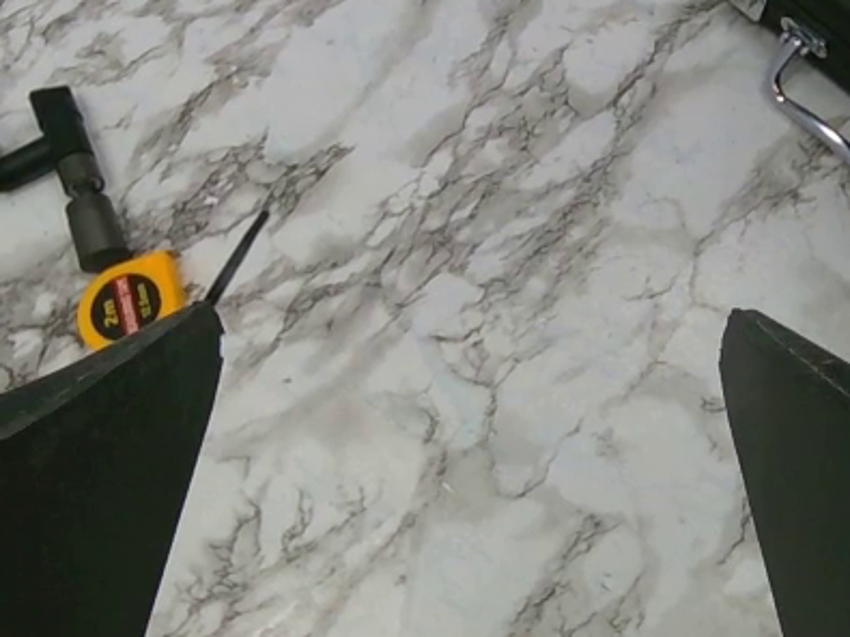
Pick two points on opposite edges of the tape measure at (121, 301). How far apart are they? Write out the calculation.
Actual span ≈ 5.9 cm
Edges: (79, 321), (178, 274)
Span in pixels = √((178 - 79)² + (321 - 274)²) = 110 px
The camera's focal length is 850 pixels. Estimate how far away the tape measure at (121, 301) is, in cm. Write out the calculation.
Depth = focal length × actual span / span in pixels = 850 × 5.9 / 110 = 45.6 cm
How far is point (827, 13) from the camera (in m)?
0.489
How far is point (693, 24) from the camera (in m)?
0.551
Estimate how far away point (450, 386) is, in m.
0.464
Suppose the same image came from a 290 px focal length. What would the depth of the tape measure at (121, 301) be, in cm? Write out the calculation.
Depth = focal length × actual span / span in pixels = 290 × 5.9 / 110 = 15.6 cm
